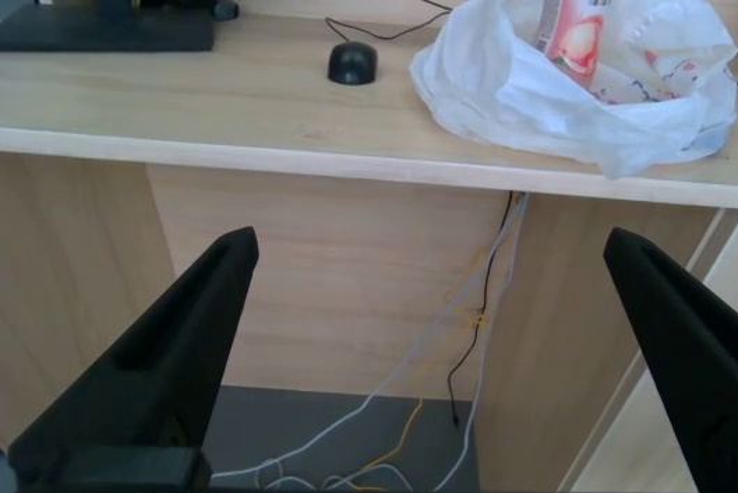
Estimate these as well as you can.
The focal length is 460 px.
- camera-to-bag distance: 30 centimeters
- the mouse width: 5 centimeters
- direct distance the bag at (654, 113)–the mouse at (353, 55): 29 centimeters
